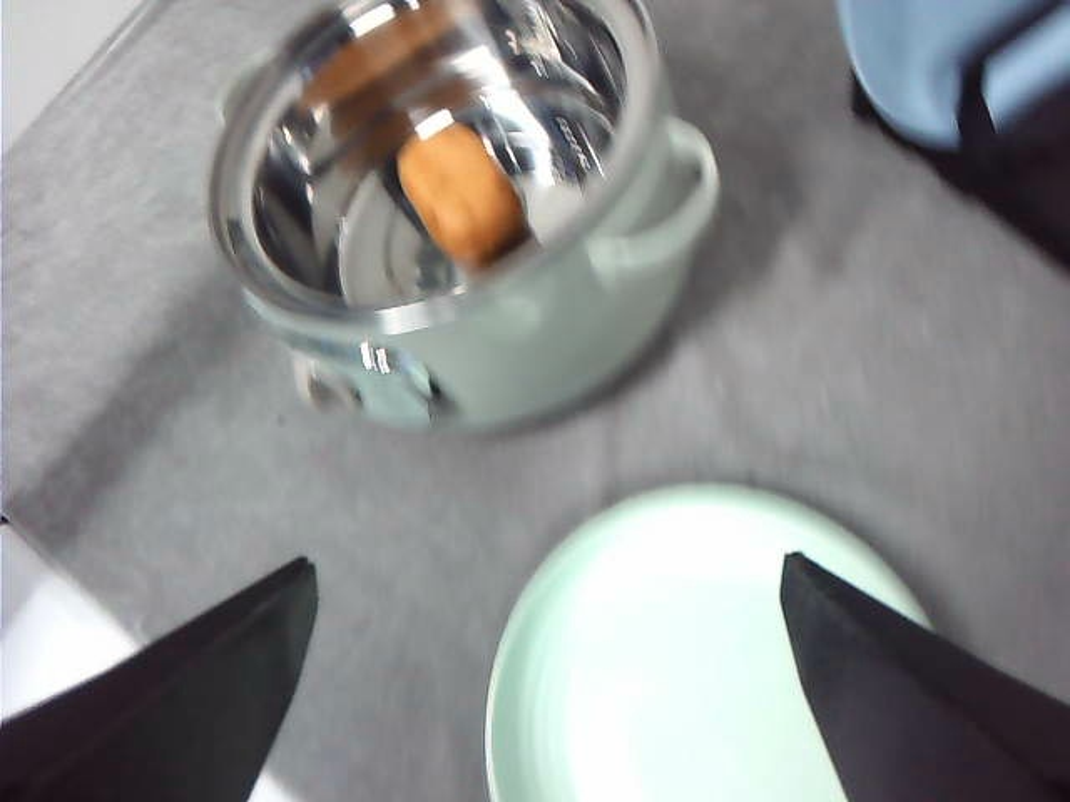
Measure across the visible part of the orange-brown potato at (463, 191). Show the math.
True size ≈ 5.1 cm
Edges: (421, 220), (499, 168)
Size in pixels = √((499 − 421)² + (220 − 168)²) = 94 px
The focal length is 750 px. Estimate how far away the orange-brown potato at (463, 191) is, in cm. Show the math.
Depth = focal length × true size / size in pixels = 750 × 5.1 / 94 = 40.7 cm
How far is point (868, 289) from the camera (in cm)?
41.1
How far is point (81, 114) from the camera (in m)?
0.721
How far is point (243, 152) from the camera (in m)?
0.414
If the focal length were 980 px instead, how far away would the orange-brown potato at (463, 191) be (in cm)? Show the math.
Depth = focal length × true size / size in pixels = 980 × 5.1 / 94 = 53.2 cm
